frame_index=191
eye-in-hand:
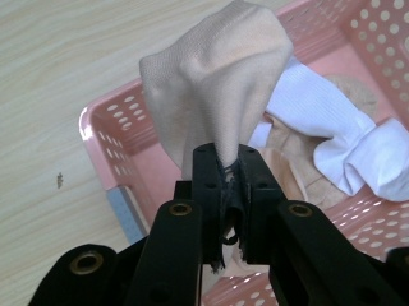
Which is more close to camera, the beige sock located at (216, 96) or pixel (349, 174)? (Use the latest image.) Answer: The beige sock located at (216, 96) is in front.
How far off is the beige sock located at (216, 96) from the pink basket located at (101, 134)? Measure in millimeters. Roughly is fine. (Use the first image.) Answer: 138 mm
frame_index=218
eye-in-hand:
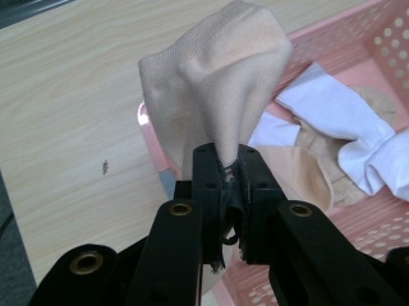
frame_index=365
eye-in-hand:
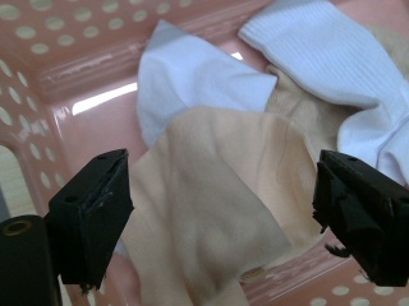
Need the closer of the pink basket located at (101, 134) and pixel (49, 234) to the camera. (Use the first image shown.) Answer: It's the pink basket located at (101, 134).
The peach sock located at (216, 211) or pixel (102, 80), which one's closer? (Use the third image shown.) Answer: Closer: the peach sock located at (216, 211)
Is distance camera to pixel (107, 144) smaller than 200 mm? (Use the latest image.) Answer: Yes.
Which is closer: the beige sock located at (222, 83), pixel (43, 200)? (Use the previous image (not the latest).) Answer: The beige sock located at (222, 83) is nearer the lens.
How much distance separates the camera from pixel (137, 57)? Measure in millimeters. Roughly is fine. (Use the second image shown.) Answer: That's 338 mm.
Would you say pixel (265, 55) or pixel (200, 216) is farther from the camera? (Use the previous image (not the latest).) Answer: The farther one is pixel (265, 55).
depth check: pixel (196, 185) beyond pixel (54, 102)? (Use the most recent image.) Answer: No.
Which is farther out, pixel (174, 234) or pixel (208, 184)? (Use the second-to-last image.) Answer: Pixel (208, 184), it's more distant.
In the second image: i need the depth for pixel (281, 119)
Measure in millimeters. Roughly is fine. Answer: Somewhere near 320 mm.
